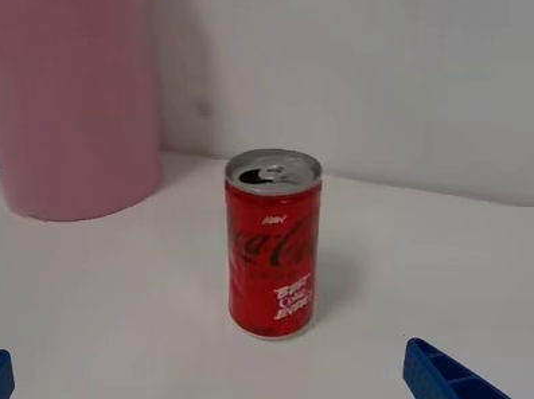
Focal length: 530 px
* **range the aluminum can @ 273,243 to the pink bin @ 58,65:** 8.4 inches.
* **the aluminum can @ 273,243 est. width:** 1.9 inches.
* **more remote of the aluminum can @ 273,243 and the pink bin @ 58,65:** The pink bin.
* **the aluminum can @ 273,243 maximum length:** 4.4 inches.
